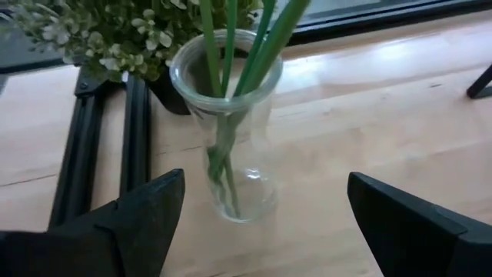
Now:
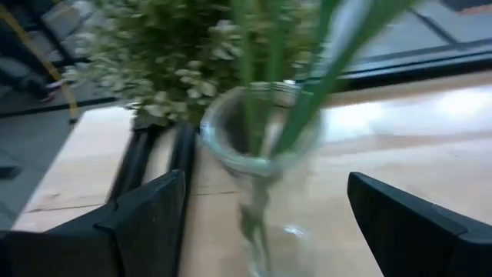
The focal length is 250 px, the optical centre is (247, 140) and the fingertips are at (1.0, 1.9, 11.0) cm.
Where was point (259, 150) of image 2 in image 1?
[225, 92]
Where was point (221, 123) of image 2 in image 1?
[187, 68]
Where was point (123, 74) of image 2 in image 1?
[65, 25]
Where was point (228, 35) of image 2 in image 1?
out of view
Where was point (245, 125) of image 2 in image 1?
[209, 74]
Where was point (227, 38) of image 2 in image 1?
out of view
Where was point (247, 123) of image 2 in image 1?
[211, 71]
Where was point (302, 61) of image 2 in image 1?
[257, 10]
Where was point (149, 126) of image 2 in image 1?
[99, 86]
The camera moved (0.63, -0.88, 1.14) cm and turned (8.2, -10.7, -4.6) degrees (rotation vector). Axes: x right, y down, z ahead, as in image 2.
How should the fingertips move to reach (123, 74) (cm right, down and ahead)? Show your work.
Same point in image 1: (65, 25)
Lens distortion: small
Corrected for the turn = (65, 25) rotated by (-8.2, 10.7, 4.6) degrees = (142, 65)
Disparity in x = 142 - 123 = 19 px
Pixels from centre = 142 - 247 = -105 px
Depth = (focal length × move right - pixels from centre × move ahead) / disparity = (250 × 0.63 - (-105) × 1.14) / 19 = (157.5 - (-119.7)) / 19 = 277.2 / 19 = 14.6 cm
Right of the camera = (x - centre x) × depth / focal length = (123 - 247) × 14.6 / 250 = -7.2 cm
Down from the camera = (y - centre y) × depth / focal length = (74 - 140) × 14.6 / 250 = -3.9 cm
Offset = (right, down, depth) - fingertips = (-7.2, -3.9, 14.6) - (1.0, 1.9, 11.0) = (-8.2, -5.8, 3.6) cm
Is that point where the fingertips would close? no
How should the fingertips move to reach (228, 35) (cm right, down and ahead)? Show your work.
Same point in image 1: out of view, so can't triangulate
Depth ≈ 12.2 cm
Right of the camera = (x - centre x) × depth / focal length = (228 - 247) × 12.2 / 250 = -0.9 cm
Down from the camera = (y - centre y) × depth / focal length = (35 - 140) × 12.2 / 250 = -5.1 cm
Offset = (right, down, depth) - fingertips = (-0.9, -5.1, 12.2) - (1.0, 1.9, 11.0) = (-1.9, -7.0, 1.2) cm
Is that point where the fingertips would close? no
